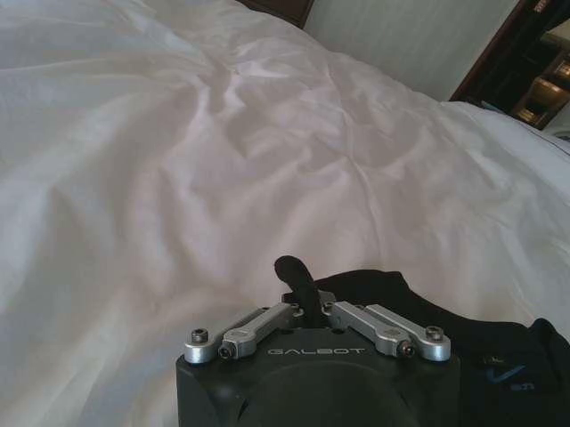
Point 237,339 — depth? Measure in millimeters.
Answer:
132 mm
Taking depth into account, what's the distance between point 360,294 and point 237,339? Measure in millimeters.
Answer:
139 mm
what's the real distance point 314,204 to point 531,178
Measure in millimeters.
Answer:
671 mm
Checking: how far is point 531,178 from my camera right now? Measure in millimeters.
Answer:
767 mm
